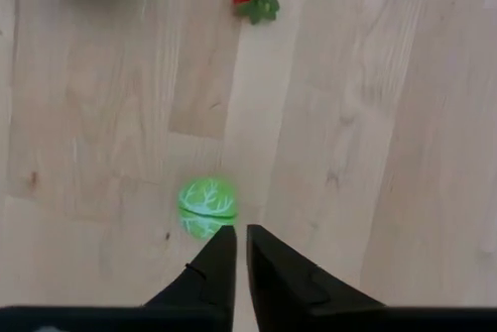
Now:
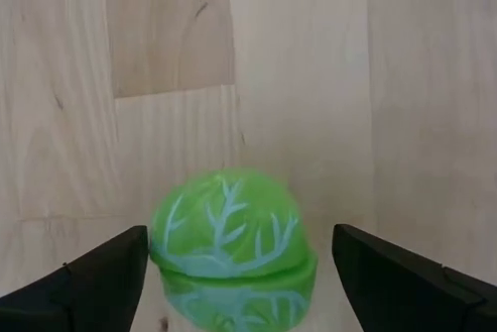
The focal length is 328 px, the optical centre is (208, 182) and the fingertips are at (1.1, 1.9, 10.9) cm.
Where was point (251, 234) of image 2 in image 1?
[217, 201]
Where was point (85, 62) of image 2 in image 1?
[158, 112]
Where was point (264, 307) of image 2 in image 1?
[216, 227]
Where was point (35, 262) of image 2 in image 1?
[112, 196]
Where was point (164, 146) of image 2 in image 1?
[186, 158]
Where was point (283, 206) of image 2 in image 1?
[230, 194]
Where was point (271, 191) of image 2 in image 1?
[228, 186]
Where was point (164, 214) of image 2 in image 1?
[187, 188]
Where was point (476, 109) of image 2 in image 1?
[312, 168]
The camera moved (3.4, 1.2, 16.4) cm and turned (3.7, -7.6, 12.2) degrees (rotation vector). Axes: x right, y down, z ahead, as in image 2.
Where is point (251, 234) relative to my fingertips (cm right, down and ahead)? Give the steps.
In image 1: (217, 201)
Lens distortion: small
With the camera's turn undone = (217, 201) rotated by (-3.7, 7.6, -12.2) degrees = (267, 216)
Shift in y = 216 - 234 = -18 px
Pixels from centre = 216 - 182 = 34 px
Depth = (focal length · move down - pixels from centre · move ahead) / shift = (328 · 1.2 - 34 · 16.4) / (-18) = (393.6 - 557.6) / (-18) = -164 / (-18) = 9.1 cm
Right of the camera = (x - centre x) · depth / focal length = (251 - 208) · 9.1 / 328 = 1.2 cm
Down from the camera = (y - centre y) · depth / focal length = (234 - 182) · 9.1 / 328 = 1.4 cm
Offset = (right, down, depth) - fingertips = (1.2, 1.4, 9.1) - (1.1, 1.9, 10.9) = (0.1, -0.5, -1.8) cm
Between the fingers? maybe
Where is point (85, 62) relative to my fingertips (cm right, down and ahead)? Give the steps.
In image 1: (158, 112)
Lens distortion: small
With the camera's turn undone = (158, 112) rotated by (-3.7, 7.6, -12.2) degrees = (191, 142)
Shift in x = 191 - 85 = 106 px
Pixels from centre = 191 - 208 = -17 px
Depth = (focal length · move right - pixels from centre · move ahead) / shift = (328 · 3.4 - (-17) · 16.4) / 106 = (1115.2 - (-278.8)) / 106 = 1394 / 106 = 13.2 cm
Right of the camera = (x - centre x) · depth / focal length = (85 - 208) · 13.2 / 328 = -4.9 cm
Down from the camera = (y - centre y) · depth / focal length = (62 - 182) · 13.2 / 328 = -4.8 cm
Offset = (right, down, depth) - fingertips = (-4.9, -4.8, 13.2) - (1.1, 1.9, 10.9) = (-6.0, -6.7, 2.3) cm
Between the fingers? no
